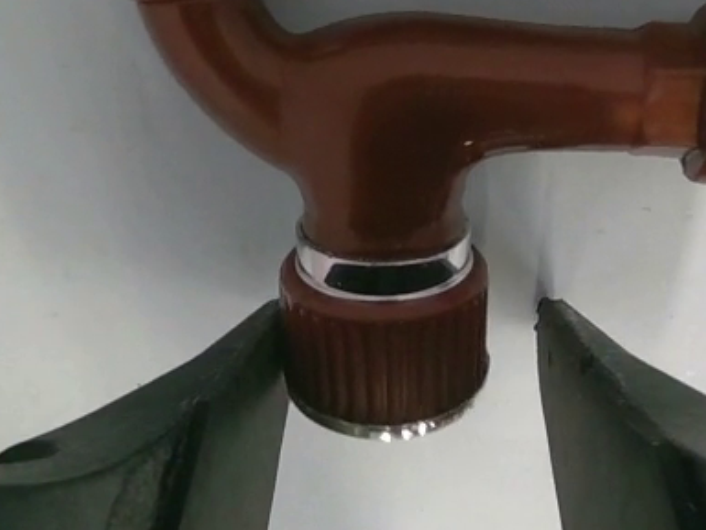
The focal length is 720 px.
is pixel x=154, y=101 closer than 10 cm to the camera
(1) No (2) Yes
(1) No
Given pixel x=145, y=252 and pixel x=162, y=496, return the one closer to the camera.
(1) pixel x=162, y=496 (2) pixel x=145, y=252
(1) pixel x=162, y=496
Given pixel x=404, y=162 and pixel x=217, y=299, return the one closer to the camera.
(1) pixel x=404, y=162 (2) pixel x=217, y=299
(1) pixel x=404, y=162
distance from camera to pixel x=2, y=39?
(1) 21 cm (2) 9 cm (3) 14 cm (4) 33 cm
(3) 14 cm
